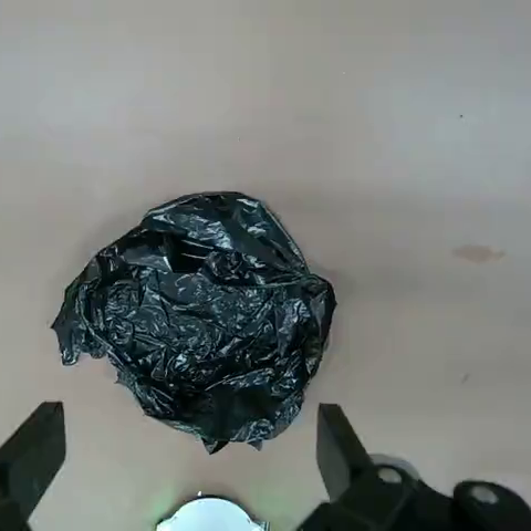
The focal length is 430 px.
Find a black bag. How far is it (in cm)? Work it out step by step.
Position in the image: (208, 312)
Endpoints: (104, 248), (313, 374)
Apparent size = √((313 - 104)² + (374 - 248)²) = 244 px
True size ≈ 33.9 cm
Distance from the camera = focal length × true size / apparent size = 430 × 33.9 / 244 = 59.7 cm
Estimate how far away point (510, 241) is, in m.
0.611
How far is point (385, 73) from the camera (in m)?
0.550
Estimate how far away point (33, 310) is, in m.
0.641
